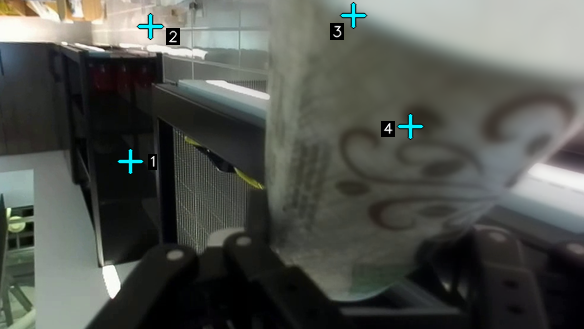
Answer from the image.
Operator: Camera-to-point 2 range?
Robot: Depth: 66.7 inches.
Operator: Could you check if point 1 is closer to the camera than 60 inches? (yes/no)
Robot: no
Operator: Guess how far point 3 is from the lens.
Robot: 2.7 inches, roughly.
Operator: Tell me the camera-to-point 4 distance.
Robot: 3.1 inches.
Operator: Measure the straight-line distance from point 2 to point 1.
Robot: Just about 22.3 inches.
